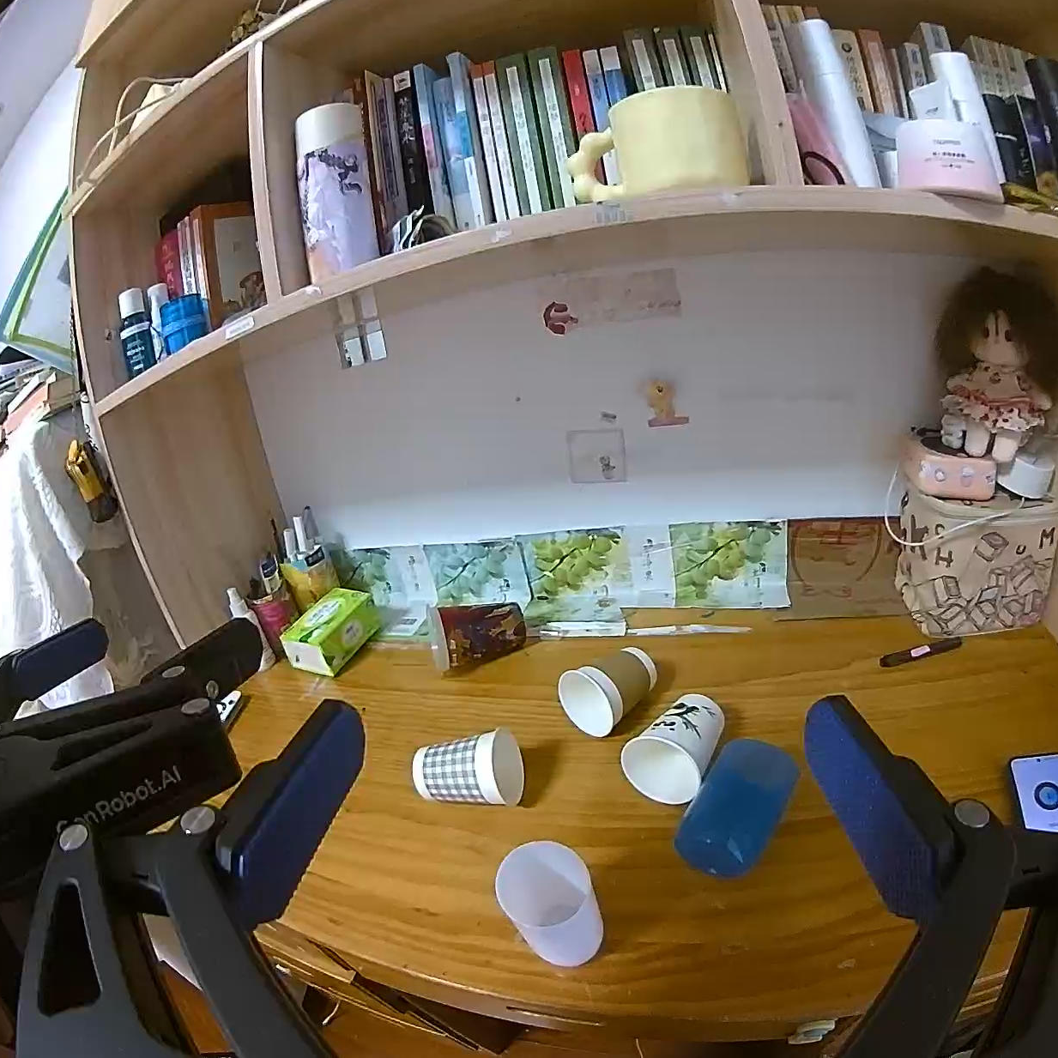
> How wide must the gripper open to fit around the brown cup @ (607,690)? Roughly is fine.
0.06 meters.
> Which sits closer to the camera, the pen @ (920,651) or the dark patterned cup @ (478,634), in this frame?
The pen.
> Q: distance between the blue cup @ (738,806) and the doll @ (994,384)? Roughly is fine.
0.50 meters.
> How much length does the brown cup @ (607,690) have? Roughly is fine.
0.10 meters.
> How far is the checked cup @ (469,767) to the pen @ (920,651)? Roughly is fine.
0.48 meters.
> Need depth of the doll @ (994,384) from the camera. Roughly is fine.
0.43 meters.
